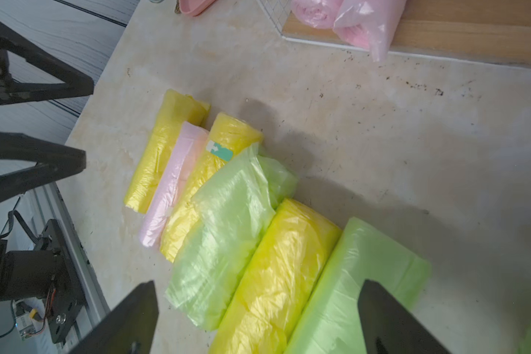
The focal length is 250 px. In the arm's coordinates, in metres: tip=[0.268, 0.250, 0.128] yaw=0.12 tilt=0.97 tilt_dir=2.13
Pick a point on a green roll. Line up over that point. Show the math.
Green roll: pixel (369, 256)
Spot straight below the gripper: (324, 275)
Gap right in the image ≈ 0.027 m
Gap up in the image ≈ 0.010 m
Image right, in the arm's axes = (cos(yaw), sin(yaw)) = (cos(0.12), sin(0.12)) = (0.993, 0.120)
Image up, in the arm's axes = (-sin(yaw), cos(yaw)) = (-0.120, 0.993)
Move = gap right * image right + gap up * image up = 0.027 * (0.993, 0.120) + 0.010 * (-0.120, 0.993) = (0.026, 0.013) m
New position = tip + move = (0.268, 0.250) + (0.026, 0.013) = (0.294, 0.263) m
Length of the move = sqrt(0.026^2 + 0.013^2) = 0.029 m
Lined up before the move (within 0.02 m)? 0.029 >= 0.02, so no
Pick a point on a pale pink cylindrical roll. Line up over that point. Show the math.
Pale pink cylindrical roll: pixel (189, 147)
Spot straight below the gripper: (324, 275)
Gap right in the image ≈ -0.130 m
Gap up in the image ≈ 0.104 m
Image right, in the arm's axes = (cos(yaw), sin(yaw)) = (cos(0.12), sin(0.12)) = (0.993, 0.120)
Image up, in the arm's axes = (-sin(yaw), cos(yaw)) = (-0.120, 0.993)
Move = gap right * image right + gap up * image up = -0.130 * (0.993, 0.120) + 0.104 * (-0.120, 0.993) = (-0.142, 0.088) m
New position = tip + move = (0.268, 0.250) + (-0.142, 0.088) = (0.126, 0.338) m
Length of the move = sqrt((-0.142)^2 + 0.088^2) = 0.167 m
Lined up before the move (within 0.02 m)? 0.167 >= 0.02, so no
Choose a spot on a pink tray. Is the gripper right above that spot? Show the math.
Pink tray: pixel (194, 2)
Spot straight below the gripper: (324, 275)
Gap right in the image ≈ -0.190 m
Gap up in the image ≈ 0.362 m
Image right, in the arm's axes = (cos(yaw), sin(yaw)) = (cos(0.12), sin(0.12)) = (0.993, 0.120)
Image up, in the arm's axes = (-sin(yaw), cos(yaw)) = (-0.120, 0.993)
Move = gap right * image right + gap up * image up = -0.190 * (0.993, 0.120) + 0.362 * (-0.120, 0.993) = (-0.232, 0.337) m
New position = tip + move = (0.268, 0.250) + (-0.232, 0.337) = (0.036, 0.587) m
Length of the move = sqrt((-0.232)^2 + 0.337^2) = 0.409 m
Lined up (within 0.02 m)? 0.409 >= 0.02, so no
